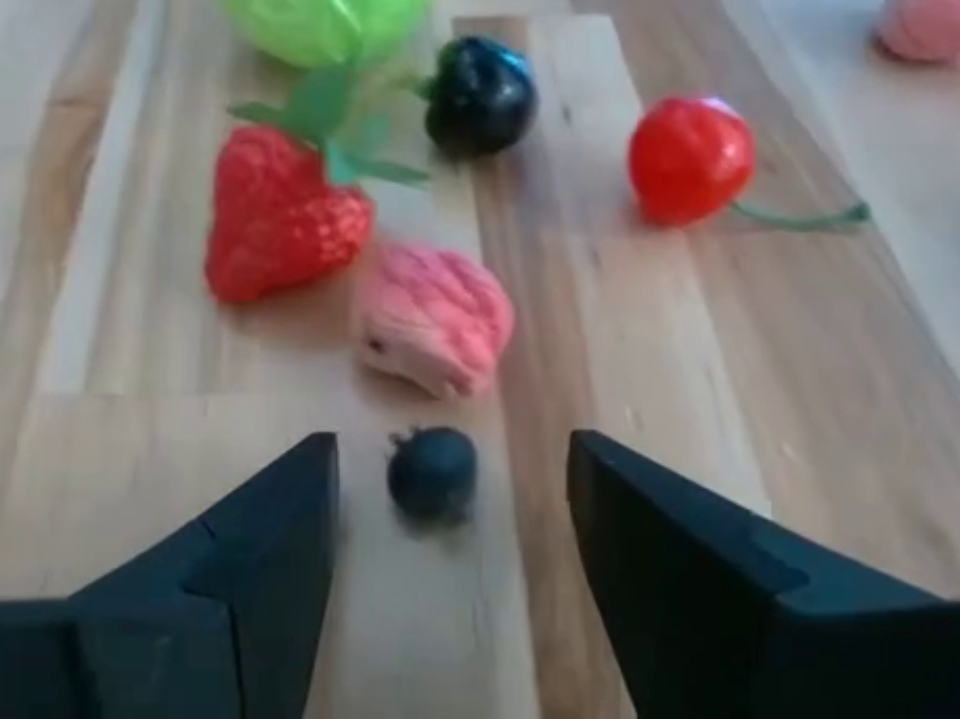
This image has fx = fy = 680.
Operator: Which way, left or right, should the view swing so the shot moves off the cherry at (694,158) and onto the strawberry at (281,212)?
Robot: Left
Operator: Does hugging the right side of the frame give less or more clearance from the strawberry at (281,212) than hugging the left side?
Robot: More
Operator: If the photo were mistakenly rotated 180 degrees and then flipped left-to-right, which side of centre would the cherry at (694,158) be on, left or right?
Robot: Right
